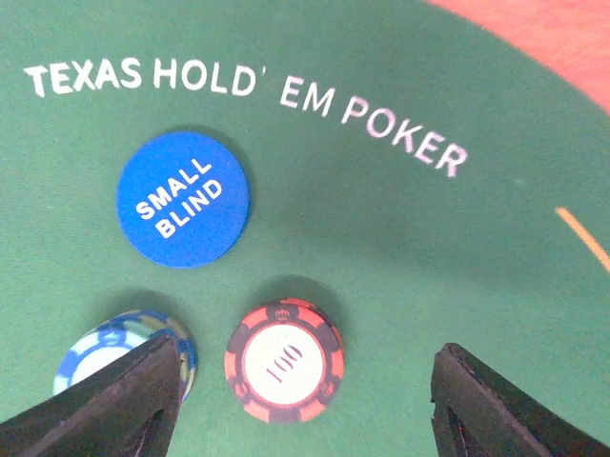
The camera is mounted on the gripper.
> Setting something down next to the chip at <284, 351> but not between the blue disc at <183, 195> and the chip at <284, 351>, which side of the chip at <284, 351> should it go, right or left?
right
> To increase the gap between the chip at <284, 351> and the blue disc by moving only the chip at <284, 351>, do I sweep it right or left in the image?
right
